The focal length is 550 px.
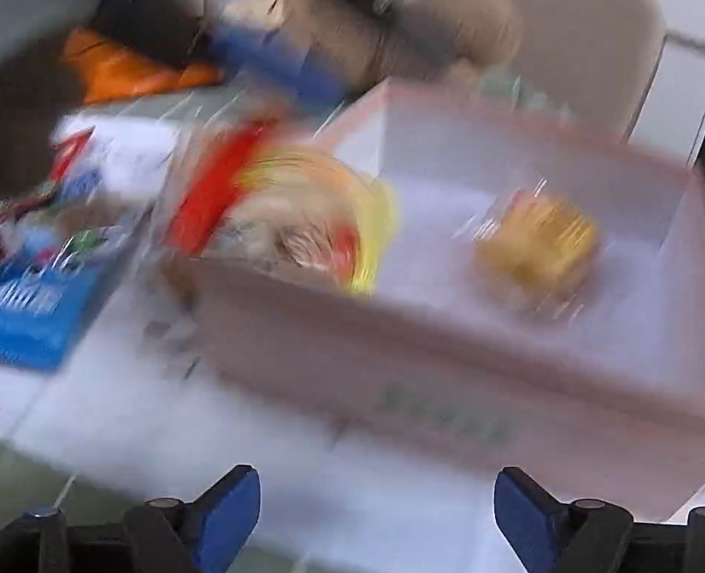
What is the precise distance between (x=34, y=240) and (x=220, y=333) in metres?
0.16

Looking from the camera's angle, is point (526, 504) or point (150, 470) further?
point (150, 470)

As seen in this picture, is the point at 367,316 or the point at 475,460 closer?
the point at 367,316

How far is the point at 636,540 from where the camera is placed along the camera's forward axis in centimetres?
7.6

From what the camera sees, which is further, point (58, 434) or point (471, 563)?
point (58, 434)

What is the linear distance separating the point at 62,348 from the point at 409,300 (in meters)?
0.17

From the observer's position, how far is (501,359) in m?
0.16

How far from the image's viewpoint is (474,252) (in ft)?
0.98

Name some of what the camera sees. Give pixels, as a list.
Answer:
- red-and-yellow snack packet [288,211]

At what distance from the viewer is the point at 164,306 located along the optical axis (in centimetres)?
26.5

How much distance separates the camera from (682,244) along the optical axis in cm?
26.3

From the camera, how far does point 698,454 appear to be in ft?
0.49

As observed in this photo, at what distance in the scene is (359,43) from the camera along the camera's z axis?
0.42 metres

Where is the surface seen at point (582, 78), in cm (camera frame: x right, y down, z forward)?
(32.4, -30.7, 70.2)

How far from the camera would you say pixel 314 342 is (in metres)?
0.19

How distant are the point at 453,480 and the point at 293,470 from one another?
0.06 meters

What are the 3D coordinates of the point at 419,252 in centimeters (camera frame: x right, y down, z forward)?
(3.6, -1.9, 29.9)

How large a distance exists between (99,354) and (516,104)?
426 mm
